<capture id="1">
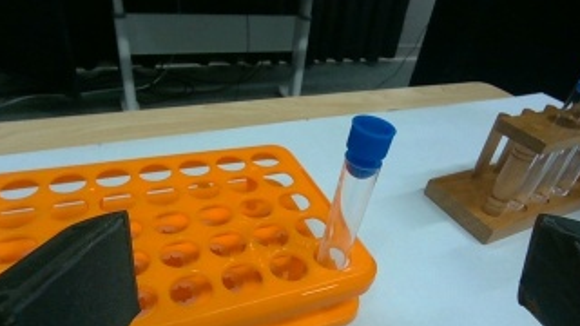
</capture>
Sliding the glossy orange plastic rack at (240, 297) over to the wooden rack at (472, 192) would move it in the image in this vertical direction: up.
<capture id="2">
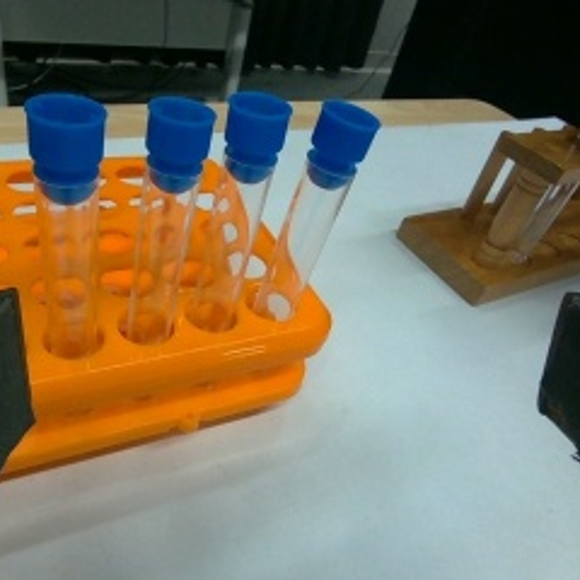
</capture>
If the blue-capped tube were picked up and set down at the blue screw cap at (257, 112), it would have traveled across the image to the left.
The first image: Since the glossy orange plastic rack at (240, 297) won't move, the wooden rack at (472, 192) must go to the left in the image to meet it.
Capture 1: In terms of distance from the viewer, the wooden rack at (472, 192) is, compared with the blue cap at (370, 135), farther.
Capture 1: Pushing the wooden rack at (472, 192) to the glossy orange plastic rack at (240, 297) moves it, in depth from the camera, closer
